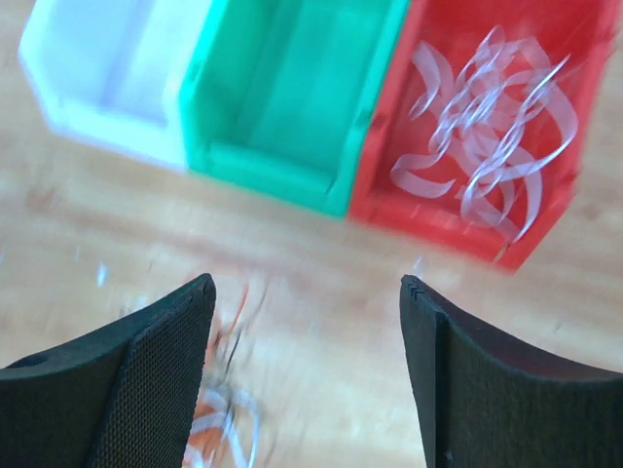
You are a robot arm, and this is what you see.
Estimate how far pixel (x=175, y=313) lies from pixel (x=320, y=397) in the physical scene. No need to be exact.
around 0.23 metres

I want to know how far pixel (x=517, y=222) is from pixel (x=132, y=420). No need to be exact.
around 0.25 metres

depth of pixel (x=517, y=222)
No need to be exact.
around 0.26 metres

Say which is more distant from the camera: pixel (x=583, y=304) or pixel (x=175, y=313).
pixel (x=583, y=304)

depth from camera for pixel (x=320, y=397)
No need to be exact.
around 0.31 metres

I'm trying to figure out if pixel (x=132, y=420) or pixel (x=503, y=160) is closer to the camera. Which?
pixel (x=132, y=420)

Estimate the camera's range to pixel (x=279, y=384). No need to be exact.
around 0.32 metres

